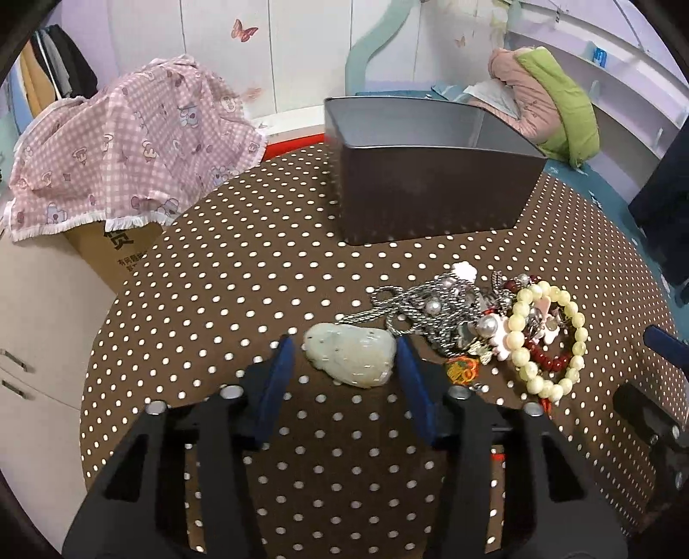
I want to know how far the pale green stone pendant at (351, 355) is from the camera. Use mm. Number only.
112
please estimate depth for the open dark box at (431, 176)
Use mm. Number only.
133
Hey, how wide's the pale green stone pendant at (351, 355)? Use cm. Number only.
2.8
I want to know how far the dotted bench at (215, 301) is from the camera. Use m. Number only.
0.144
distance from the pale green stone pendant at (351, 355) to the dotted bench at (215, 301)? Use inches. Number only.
3.5
